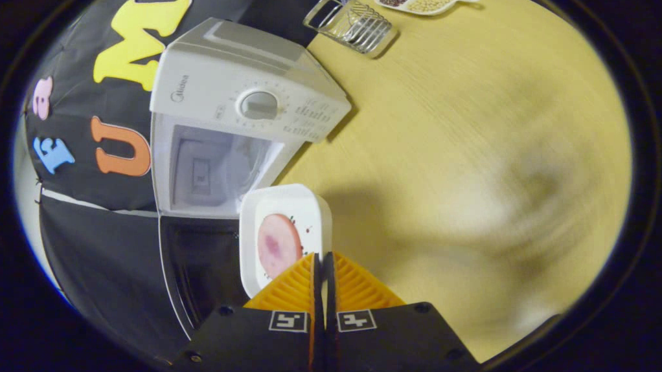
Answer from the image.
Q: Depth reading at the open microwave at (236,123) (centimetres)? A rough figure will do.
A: ~21 cm.
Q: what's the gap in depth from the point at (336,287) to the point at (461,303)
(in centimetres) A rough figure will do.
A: ~4 cm.
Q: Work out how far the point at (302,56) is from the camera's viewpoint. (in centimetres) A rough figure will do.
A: ~28 cm.
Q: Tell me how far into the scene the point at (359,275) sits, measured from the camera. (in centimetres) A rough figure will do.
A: ~11 cm.
